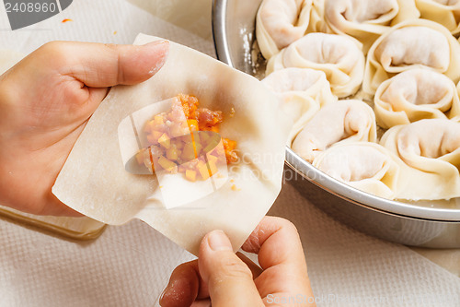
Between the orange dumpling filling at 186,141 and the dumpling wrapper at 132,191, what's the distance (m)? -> 0.035 meters
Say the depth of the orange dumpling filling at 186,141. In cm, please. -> 32.3 centimeters
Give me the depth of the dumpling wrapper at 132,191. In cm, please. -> 32.3 centimeters
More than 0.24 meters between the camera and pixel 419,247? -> yes
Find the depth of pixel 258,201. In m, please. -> 0.313 meters
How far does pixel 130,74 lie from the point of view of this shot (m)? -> 0.325 meters
